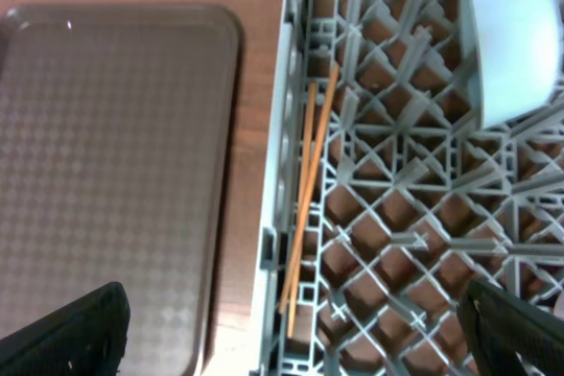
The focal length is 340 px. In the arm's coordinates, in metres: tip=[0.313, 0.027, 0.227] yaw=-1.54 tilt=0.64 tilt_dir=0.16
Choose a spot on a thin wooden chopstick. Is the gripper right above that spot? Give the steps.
Thin wooden chopstick: at (289, 282)
Where the gripper would land: (312, 273)
Offset right in the picture ~ -0.019 m
Offset up in the picture ~ -0.007 m
Picture right, in the arm's axes = (cos(yaw), sin(yaw)) = (cos(-1.54), sin(-1.54)) = (0.031, -1.000)
Picture up, in the arm's axes = (-sin(yaw), cos(yaw)) = (1.000, 0.031)
Move = offset right * picture right + offset up * picture up = -0.019 * (0.031, -1.000) + (-0.007) * (1.000, 0.031) = (-0.008, 0.019) m
Target = tip + move = (0.313, 0.027) + (-0.008, 0.019) = (0.305, 0.046) m
Distance to move = sqrt((-0.008)**2 + 0.019**2) = 0.021 m
Lined up (within 0.02 m)? 0.021 >= 0.02, so no
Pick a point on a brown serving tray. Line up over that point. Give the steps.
Brown serving tray: at (90, 168)
Where the gripper would land: (312, 273)
Offset right in the picture ~ -0.239 m
Offset up in the picture ~ 0.105 m
Picture right, in the arm's axes = (cos(yaw), sin(yaw)) = (cos(-1.54), sin(-1.54)) = (0.031, -1.000)
Picture up, in the arm's axes = (-sin(yaw), cos(yaw)) = (1.000, 0.031)
Move = offset right * picture right + offset up * picture up = -0.239 * (0.031, -1.000) + 0.105 * (1.000, 0.031) = (0.098, 0.242) m
Target = tip + move = (0.313, 0.027) + (0.098, 0.242) = (0.411, 0.269) m
Distance to move = sqrt(0.098**2 + 0.242**2) = 0.261 m
Lined up already (within 0.02 m)? 0.261 >= 0.02, so no
